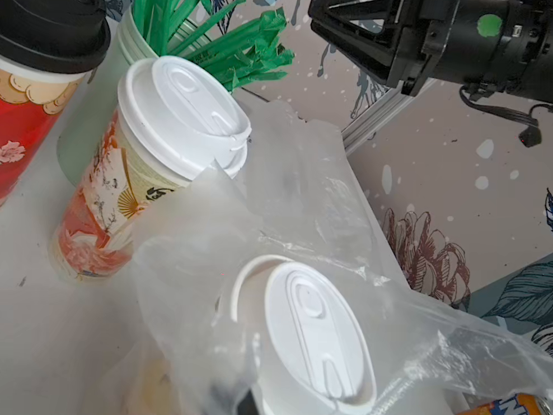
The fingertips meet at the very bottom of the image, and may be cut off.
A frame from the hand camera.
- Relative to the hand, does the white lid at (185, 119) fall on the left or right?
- Left
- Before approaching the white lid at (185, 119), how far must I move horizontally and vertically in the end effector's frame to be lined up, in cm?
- Left by 2.2 cm / up by 2.5 cm
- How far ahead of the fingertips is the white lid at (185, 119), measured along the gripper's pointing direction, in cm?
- Roughly 13.8 cm
